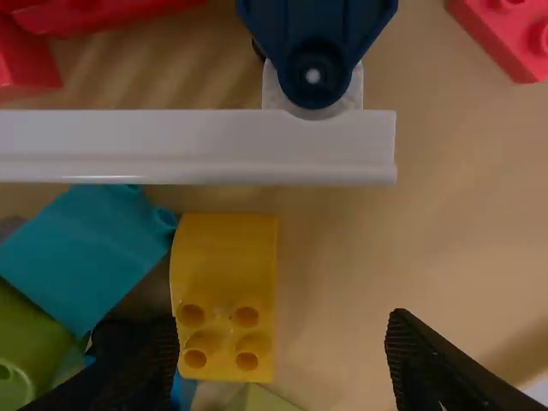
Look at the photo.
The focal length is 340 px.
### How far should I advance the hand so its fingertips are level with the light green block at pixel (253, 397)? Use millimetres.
15mm

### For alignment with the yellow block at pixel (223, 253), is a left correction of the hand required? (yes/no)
Yes

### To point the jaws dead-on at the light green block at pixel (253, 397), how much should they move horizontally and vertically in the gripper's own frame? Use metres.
Left 0.011m; down 0.052m

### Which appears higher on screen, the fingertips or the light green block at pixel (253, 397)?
The fingertips

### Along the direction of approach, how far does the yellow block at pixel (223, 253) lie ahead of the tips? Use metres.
0.014m

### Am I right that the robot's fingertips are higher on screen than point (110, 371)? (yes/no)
Yes

